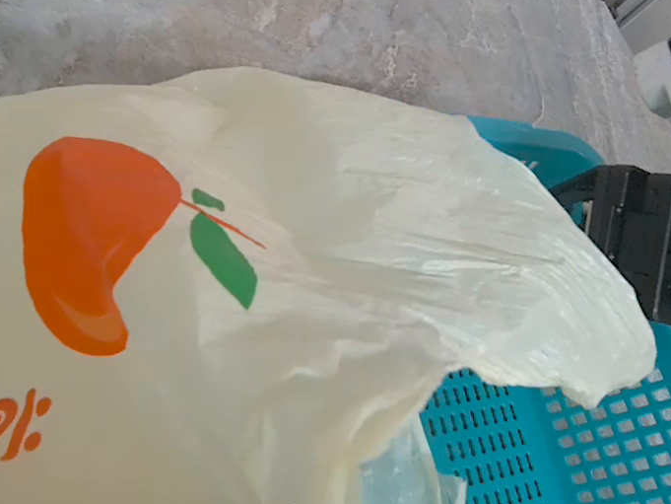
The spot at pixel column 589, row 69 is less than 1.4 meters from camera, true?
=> yes
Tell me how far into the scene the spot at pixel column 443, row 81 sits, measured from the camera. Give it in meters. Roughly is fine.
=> 0.56 meters
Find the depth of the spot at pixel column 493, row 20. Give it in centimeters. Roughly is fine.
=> 64 centimeters
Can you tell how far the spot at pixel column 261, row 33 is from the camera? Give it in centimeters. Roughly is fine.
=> 48 centimeters
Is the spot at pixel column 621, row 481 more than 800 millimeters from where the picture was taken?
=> no
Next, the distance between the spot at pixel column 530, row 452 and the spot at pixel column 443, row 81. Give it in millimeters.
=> 284 millimeters
